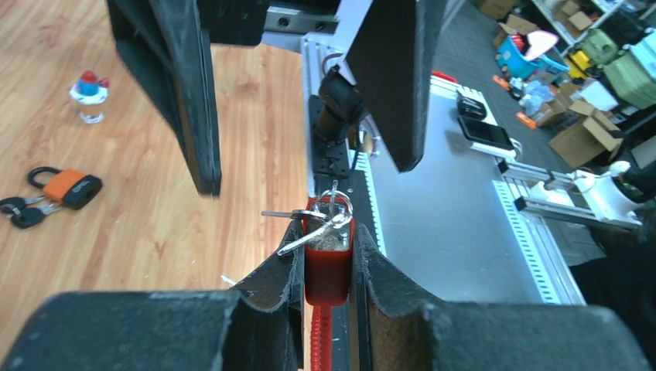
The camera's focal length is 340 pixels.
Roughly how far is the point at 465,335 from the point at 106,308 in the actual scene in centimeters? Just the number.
4

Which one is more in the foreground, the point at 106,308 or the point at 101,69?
point at 106,308

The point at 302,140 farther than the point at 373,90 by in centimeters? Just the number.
47

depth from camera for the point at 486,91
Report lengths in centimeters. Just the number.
303

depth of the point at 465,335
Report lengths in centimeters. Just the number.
3

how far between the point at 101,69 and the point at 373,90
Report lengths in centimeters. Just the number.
57

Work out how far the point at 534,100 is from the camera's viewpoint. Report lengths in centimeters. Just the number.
312

